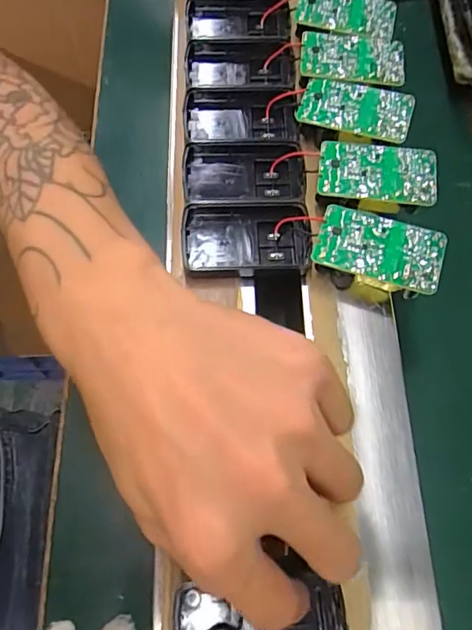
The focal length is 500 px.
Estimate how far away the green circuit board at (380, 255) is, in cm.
26.6
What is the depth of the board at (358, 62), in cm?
30.6
